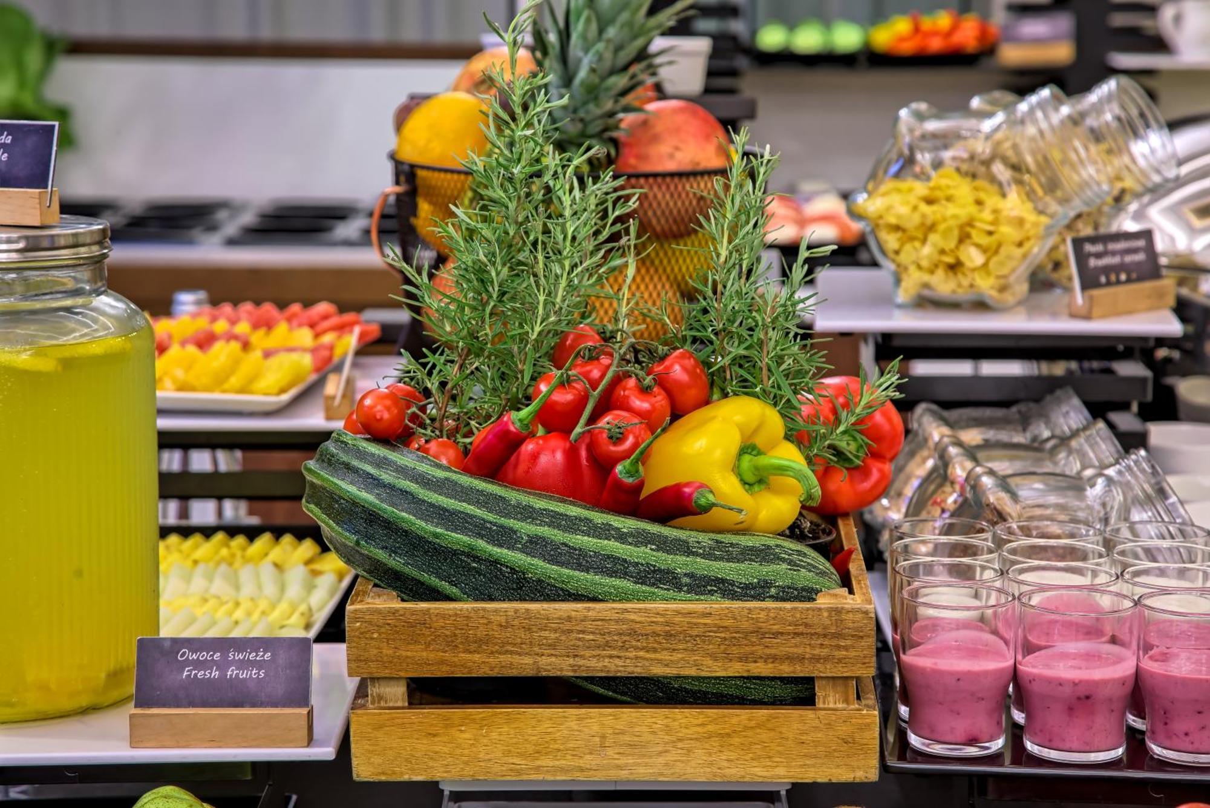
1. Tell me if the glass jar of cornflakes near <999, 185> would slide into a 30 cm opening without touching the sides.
Yes.
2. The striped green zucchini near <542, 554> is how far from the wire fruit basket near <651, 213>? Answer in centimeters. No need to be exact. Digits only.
43
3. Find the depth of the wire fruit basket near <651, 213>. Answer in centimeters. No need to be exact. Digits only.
146
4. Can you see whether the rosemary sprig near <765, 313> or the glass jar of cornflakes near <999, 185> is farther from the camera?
glass jar of cornflakes
